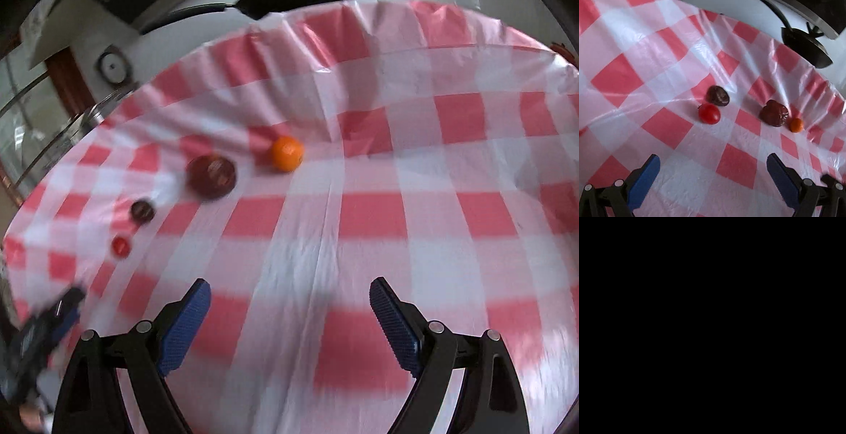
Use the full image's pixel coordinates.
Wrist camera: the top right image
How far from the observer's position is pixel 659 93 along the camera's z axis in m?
0.185

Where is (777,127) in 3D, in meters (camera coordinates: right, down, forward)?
(0.157, 0.044, 0.281)

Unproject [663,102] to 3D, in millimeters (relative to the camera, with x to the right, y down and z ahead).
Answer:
(-78, -10, 200)

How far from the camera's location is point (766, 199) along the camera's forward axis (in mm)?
131

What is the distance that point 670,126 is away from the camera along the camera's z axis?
174 millimetres

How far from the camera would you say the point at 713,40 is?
0.283 m

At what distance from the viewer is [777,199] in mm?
134

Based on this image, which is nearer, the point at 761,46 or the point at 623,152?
the point at 623,152

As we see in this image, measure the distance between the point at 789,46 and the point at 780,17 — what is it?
16.6cm

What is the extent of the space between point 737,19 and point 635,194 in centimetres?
95.2

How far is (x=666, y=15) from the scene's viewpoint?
0.166 metres

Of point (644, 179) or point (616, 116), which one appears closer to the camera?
point (644, 179)

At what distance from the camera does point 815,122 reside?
0.284m

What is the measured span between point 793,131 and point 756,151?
0.170 m

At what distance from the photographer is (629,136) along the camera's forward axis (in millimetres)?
135

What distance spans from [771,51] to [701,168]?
277 millimetres

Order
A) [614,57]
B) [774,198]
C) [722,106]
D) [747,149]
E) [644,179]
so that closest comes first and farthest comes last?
[644,179] → [614,57] → [774,198] → [747,149] → [722,106]
